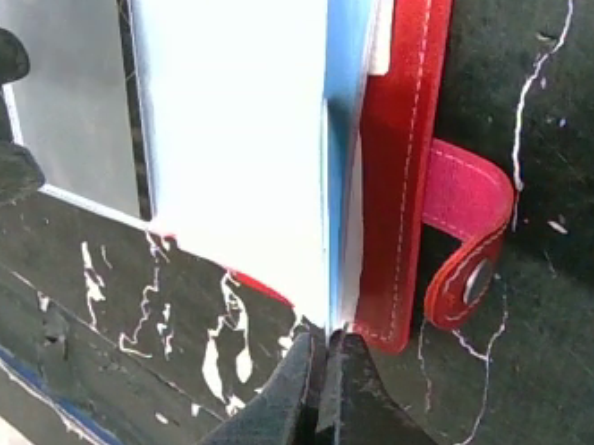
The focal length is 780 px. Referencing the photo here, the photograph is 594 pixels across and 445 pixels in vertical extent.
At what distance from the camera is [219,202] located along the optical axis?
0.21 meters

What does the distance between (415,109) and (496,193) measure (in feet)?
0.08

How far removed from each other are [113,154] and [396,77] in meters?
0.10

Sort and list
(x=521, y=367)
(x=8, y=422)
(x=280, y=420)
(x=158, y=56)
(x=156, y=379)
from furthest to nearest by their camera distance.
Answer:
(x=8, y=422) > (x=156, y=379) > (x=158, y=56) > (x=521, y=367) > (x=280, y=420)

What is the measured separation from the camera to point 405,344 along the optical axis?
20.4 cm

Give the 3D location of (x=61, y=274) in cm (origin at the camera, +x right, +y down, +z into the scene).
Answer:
(-9.4, 2.1, 32.1)

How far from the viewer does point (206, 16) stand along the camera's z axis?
190mm

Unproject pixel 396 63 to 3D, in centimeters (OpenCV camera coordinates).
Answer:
(2.2, -3.4, 16.9)

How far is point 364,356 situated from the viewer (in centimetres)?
12.6

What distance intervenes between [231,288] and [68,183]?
6.3 centimetres

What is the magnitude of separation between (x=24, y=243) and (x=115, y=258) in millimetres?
63

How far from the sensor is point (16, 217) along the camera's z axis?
324 mm

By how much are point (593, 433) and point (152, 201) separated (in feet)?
0.46

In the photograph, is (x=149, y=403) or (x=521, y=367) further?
(x=149, y=403)

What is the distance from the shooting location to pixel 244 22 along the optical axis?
182 mm

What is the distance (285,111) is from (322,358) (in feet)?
0.25

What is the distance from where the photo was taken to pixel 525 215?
0.17 metres

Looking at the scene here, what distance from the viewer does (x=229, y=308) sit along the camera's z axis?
0.25 metres

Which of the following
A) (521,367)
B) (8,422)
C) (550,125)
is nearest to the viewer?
(550,125)

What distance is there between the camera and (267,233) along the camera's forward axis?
205 mm

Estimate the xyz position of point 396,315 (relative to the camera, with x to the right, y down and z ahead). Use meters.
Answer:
(0.026, 0.024, 0.200)

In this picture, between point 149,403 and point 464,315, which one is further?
point 149,403
